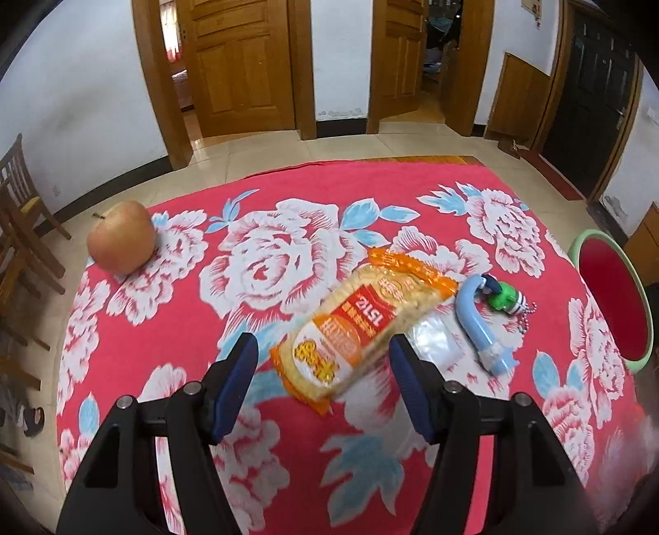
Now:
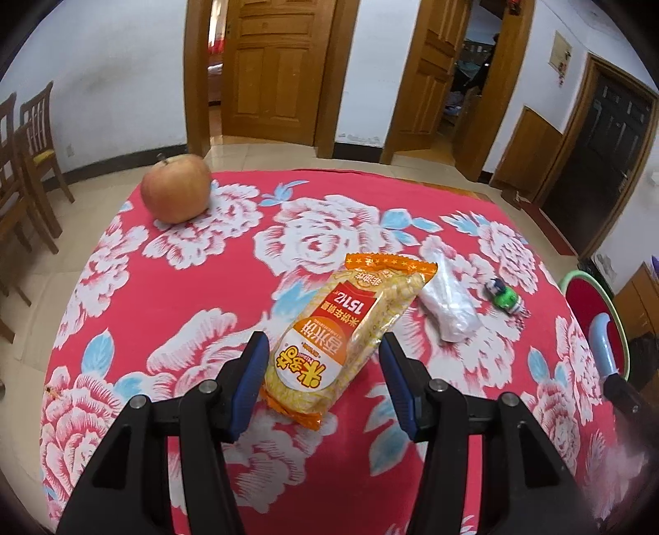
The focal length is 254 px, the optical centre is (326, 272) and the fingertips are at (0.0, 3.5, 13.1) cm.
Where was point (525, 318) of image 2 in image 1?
[530, 314]
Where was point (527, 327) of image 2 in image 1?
[532, 325]
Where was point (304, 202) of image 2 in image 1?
[252, 217]
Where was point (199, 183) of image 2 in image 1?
[134, 230]
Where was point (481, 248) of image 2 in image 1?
[471, 230]
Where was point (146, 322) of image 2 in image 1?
[117, 384]
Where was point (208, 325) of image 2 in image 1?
[164, 381]
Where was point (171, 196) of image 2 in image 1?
[111, 251]
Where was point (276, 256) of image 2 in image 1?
[221, 294]
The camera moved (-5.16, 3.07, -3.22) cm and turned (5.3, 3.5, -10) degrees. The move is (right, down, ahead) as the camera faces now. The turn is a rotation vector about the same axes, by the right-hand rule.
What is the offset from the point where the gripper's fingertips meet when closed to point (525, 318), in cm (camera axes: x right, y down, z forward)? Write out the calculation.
Match in image 1: (530, 314)
Lens distortion: too large to triangulate
Depth by eye ≈ 19.3 cm
Right of the camera ≈ 20.0 cm
Down from the camera ≈ 4.7 cm
Offset = (right, down, depth) − fingertips = (20.0, 4.7, 19.3) − (0.0, 3.5, 13.1) = (20.0, 1.2, 6.2) cm
Between the fingers? no
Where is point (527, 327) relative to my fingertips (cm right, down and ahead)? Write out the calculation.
Match in image 1: (532, 325)
Lens distortion: too large to triangulate
Depth by eye ≈ 18.6 cm
Right of the camera ≈ 19.8 cm
Down from the camera ≈ 5.4 cm
Offset = (right, down, depth) − fingertips = (19.8, 5.4, 18.6) − (0.0, 3.5, 13.1) = (19.8, 1.9, 5.5) cm
Between the fingers? no
